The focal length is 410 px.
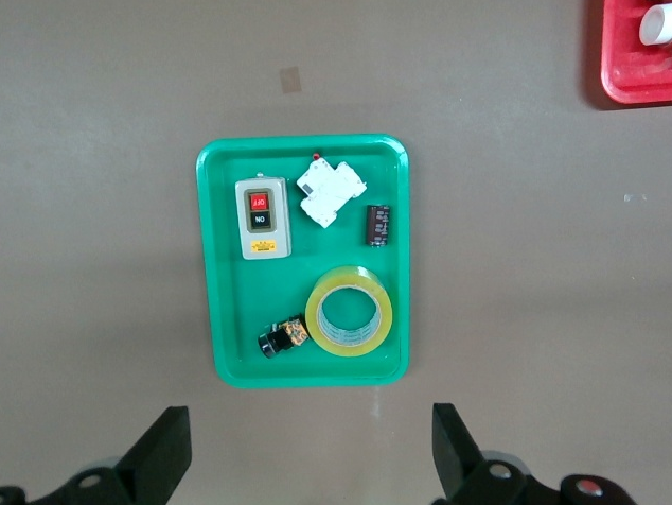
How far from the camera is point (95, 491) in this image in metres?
0.098

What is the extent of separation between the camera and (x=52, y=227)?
0.554 meters

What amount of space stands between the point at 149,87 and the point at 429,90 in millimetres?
353

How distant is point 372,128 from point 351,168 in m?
0.056

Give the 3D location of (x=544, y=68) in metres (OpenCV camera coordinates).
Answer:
(0.260, -0.230, 0.509)

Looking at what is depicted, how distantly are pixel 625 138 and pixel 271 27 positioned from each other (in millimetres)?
471

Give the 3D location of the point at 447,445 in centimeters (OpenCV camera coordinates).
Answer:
(3.4, 5.9, 12.4)

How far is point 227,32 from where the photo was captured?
0.506m

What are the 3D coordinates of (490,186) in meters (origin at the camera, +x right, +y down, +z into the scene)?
(0.203, -0.087, 0.538)

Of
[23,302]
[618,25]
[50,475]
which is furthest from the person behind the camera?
[50,475]

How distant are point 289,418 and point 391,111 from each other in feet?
1.490

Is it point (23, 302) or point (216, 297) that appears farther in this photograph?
point (23, 302)

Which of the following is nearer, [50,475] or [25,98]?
[25,98]

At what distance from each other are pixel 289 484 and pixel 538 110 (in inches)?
25.20

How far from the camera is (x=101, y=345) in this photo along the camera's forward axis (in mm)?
586

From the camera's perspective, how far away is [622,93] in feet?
1.643

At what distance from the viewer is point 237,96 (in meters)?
0.519

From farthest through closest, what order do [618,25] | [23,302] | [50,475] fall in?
[50,475] → [23,302] → [618,25]

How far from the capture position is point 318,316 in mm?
527

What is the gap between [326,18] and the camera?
501 mm

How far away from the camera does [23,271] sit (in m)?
0.567

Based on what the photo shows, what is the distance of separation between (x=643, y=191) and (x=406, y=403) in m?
0.434

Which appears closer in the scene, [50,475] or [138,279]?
[138,279]
